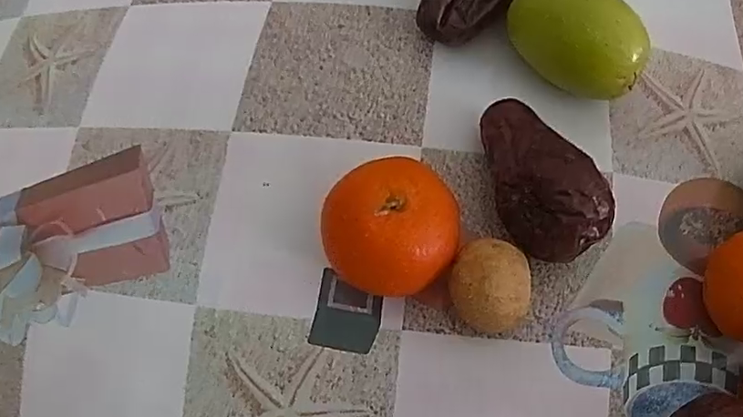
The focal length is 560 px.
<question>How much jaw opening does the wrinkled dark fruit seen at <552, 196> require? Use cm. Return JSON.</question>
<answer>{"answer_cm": 3.0}</answer>
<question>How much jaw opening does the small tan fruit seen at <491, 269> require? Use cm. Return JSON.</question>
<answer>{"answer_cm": 2.3}</answer>
